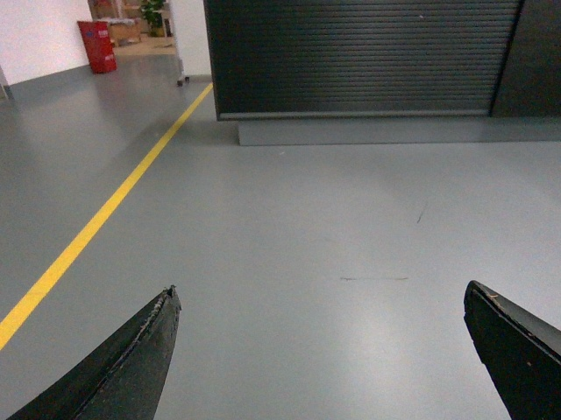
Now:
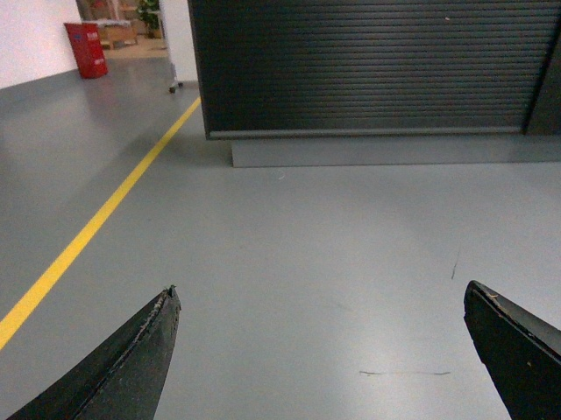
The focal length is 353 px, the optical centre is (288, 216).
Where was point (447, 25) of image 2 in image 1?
[421, 22]
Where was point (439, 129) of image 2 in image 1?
[418, 112]
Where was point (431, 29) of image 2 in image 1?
[409, 25]
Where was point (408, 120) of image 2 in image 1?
[391, 103]
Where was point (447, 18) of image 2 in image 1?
[421, 16]
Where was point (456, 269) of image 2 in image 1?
[425, 219]
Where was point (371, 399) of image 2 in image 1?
[353, 298]
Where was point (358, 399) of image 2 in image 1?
[343, 298]
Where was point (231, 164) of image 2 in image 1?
[238, 143]
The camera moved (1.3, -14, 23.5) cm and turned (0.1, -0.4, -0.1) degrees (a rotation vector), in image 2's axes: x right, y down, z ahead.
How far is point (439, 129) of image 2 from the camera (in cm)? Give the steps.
Match in image 1: (418, 112)
Lens distortion: small
Corrected for the turn = (418, 112) rotated by (-0.1, 0.4, 0.1) degrees = (421, 113)
Parallax in x = 421 - 439 = -18 px
Pixels from centre = 421 - 288 = 133 px
Depth = (focal length * move right - pixels from centre * move ahead) / parallax = (353 * 1.3 - 133 * 23.5) / (-18) = (458.9 - 3125.5) / (-18) = -2666.6 / (-18) = 148.1 cm
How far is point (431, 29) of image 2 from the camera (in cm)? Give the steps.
Match in image 1: (409, 25)
Lens distortion: small
Corrected for the turn = (409, 25) rotated by (-0.1, 0.4, 0.1) degrees = (412, 26)
Parallax in x = 412 - 431 = -19 px
Pixels from centre = 412 - 288 = 124 px
Depth = (focal length * move right - pixels from centre * move ahead) / parallax = (353 * 1.3 - 124 * 23.5) / (-19) = (458.9 - 2914) / (-19) = -2455.1 / (-19) = 129.2 cm
